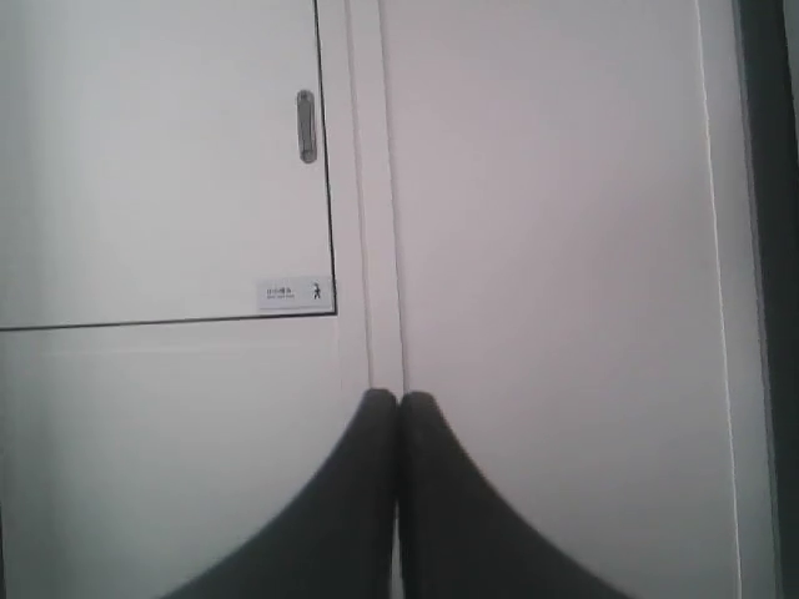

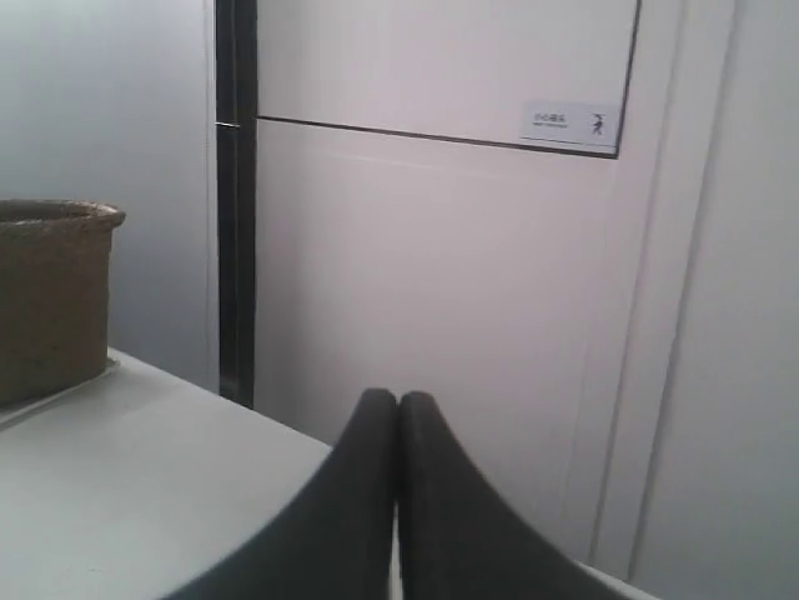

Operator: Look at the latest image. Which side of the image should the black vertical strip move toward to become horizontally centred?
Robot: right
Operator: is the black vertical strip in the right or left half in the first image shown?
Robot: right
